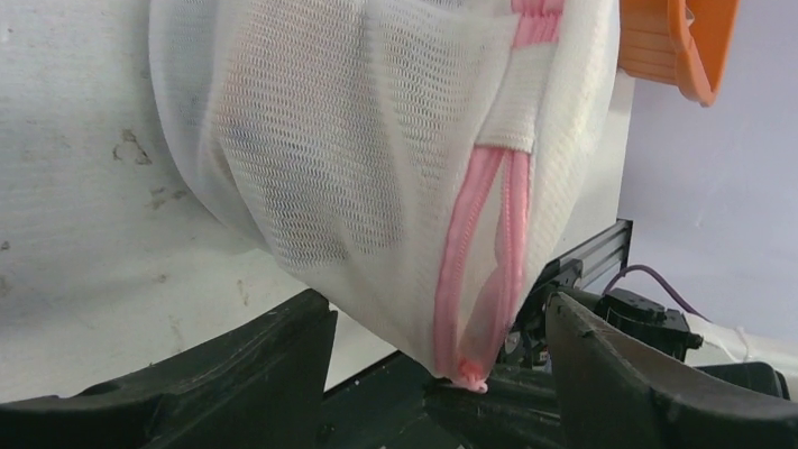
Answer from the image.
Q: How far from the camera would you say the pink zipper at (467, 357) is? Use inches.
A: 5.6 in.
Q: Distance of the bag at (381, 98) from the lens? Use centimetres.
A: 12.1 cm.
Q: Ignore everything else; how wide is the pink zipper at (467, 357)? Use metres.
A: 0.021 m.
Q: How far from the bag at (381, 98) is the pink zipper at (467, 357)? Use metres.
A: 0.076 m.
